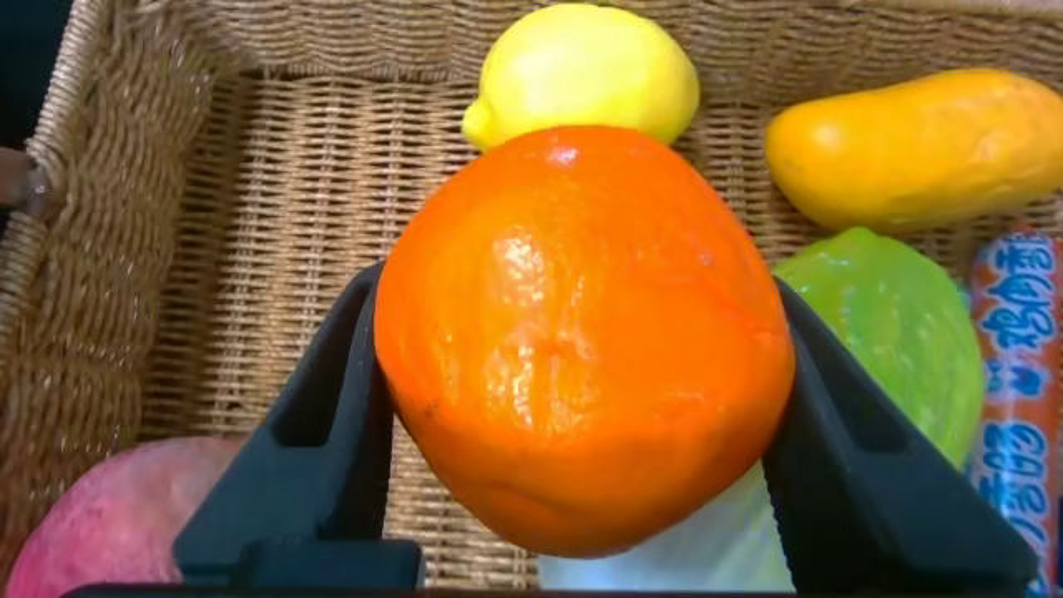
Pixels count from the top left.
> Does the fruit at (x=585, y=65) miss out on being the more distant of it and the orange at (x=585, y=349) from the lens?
No
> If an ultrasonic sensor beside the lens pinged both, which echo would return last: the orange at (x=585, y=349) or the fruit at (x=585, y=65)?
The fruit
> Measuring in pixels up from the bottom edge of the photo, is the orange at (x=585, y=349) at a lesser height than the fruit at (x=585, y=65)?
Yes
